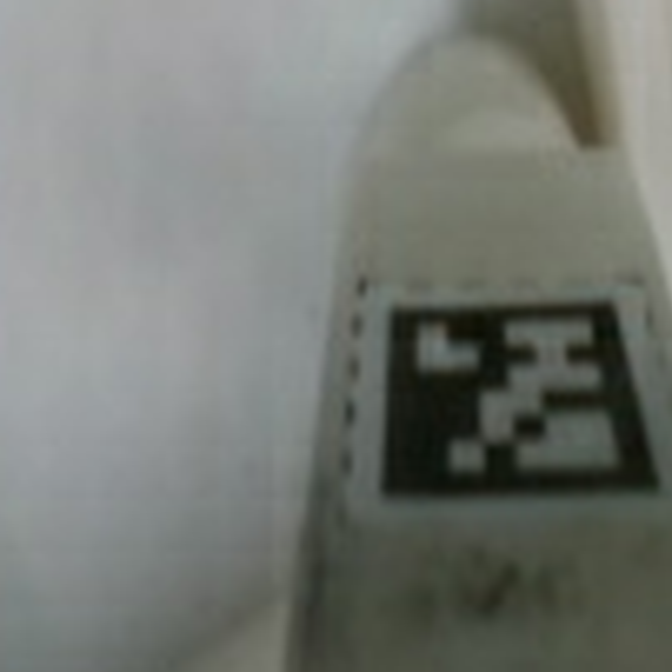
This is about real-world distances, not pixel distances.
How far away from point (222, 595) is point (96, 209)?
0.117ft

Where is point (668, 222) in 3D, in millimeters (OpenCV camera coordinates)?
(39, -7, 119)

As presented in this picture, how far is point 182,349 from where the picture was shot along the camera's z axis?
0.483 ft

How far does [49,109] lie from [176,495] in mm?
34

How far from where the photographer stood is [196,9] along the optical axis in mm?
138

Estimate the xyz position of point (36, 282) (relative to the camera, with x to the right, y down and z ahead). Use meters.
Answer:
(-0.040, -0.004, 0.145)

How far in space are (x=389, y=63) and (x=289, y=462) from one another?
0.035m

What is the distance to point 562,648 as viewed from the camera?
0.213 ft

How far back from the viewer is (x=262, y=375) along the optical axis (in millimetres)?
148

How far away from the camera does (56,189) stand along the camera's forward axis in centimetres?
14.3

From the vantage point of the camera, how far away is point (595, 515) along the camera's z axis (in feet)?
0.237

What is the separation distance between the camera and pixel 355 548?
0.072 metres

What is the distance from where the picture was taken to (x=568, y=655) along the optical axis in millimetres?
65

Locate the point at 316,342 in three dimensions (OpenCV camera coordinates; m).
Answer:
(-0.003, 0.001, 0.147)

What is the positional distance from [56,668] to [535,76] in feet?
0.272

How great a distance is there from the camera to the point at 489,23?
0.138 m

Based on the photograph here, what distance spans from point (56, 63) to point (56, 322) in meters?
0.020

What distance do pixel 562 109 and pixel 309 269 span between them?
0.037 meters
